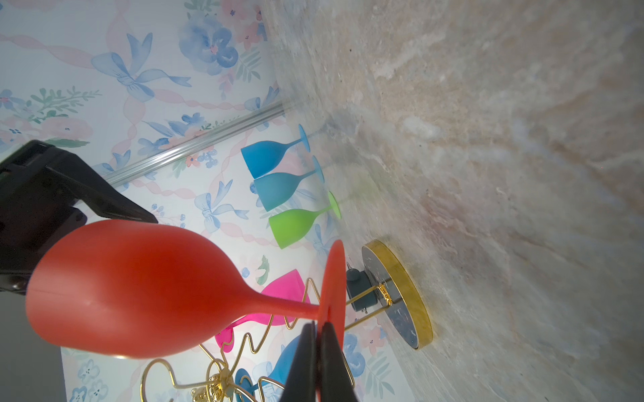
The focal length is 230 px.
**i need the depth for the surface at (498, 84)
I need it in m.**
0.097 meters.

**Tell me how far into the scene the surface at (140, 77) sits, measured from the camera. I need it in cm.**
58.5 centimeters.

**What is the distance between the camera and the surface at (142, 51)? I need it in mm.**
537 millimeters.

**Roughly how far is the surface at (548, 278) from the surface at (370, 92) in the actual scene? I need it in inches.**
6.7 inches.

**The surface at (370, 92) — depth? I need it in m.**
0.200 meters.

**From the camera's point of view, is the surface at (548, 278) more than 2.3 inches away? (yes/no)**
Yes.

